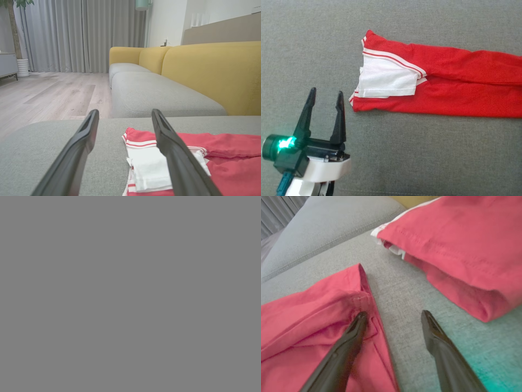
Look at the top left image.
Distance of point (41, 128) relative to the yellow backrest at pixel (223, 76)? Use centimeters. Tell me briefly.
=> The distance of the yellow backrest at pixel (223, 76) from point (41, 128) is about 92.2 centimeters.
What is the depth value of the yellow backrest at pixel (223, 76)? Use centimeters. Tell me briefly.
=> The camera is separated from the yellow backrest at pixel (223, 76) by 78.3 centimeters.
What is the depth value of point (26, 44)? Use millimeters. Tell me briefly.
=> Relative to the camera, point (26, 44) sits at a depth of 3014 millimeters.
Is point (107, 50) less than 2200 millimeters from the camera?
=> no
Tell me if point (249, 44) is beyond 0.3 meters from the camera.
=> yes
